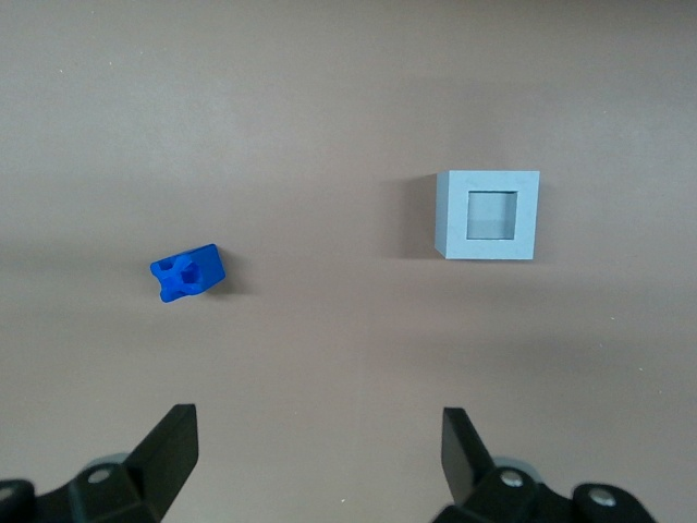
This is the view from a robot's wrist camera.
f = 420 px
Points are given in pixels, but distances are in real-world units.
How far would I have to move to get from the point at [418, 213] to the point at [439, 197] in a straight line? 0.035 meters
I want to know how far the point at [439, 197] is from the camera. 0.482 meters
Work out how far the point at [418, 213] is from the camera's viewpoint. 0.507 meters
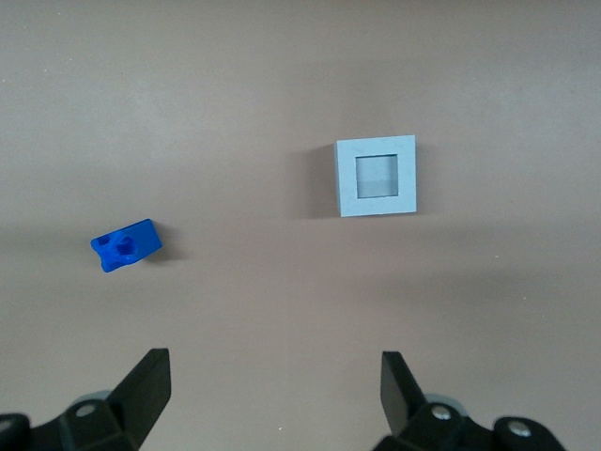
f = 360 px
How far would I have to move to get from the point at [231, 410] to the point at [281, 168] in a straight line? 0.392 meters
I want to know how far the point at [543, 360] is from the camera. 0.550 meters
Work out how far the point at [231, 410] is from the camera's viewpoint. 0.578 meters
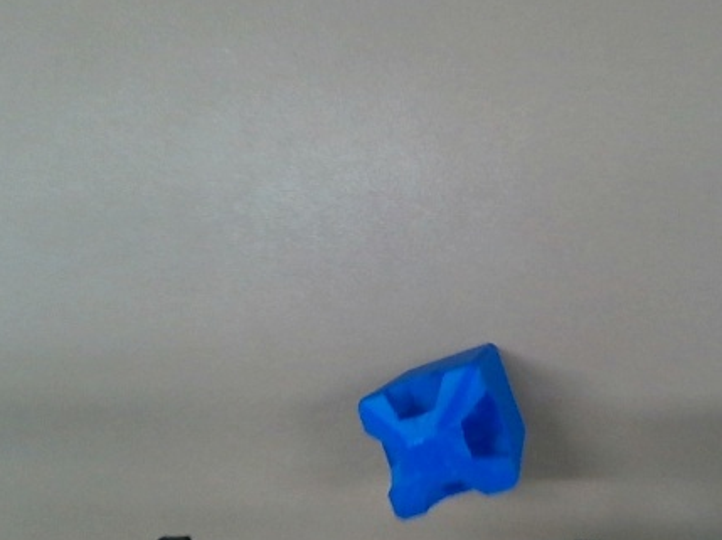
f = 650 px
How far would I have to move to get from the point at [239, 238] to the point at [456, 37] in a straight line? 0.142 meters
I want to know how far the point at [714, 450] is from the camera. 0.268 meters
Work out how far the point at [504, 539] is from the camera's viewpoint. 0.293 meters
